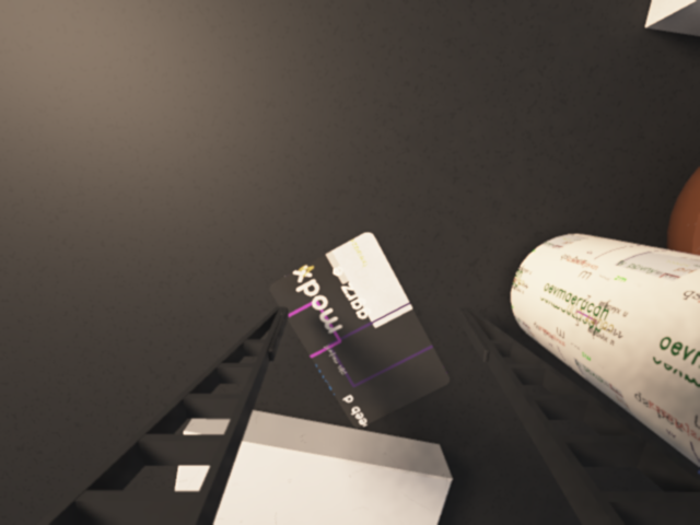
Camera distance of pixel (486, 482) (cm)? About 18.7 centimetres.
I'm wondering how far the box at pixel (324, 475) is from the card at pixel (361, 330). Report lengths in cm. About 6.5 centimetres.
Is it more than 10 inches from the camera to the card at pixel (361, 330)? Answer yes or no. No.
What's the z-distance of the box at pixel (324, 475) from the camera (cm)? About 15.7 centimetres.
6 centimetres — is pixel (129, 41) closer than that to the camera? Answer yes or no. No.
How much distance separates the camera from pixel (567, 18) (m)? About 0.143 metres.
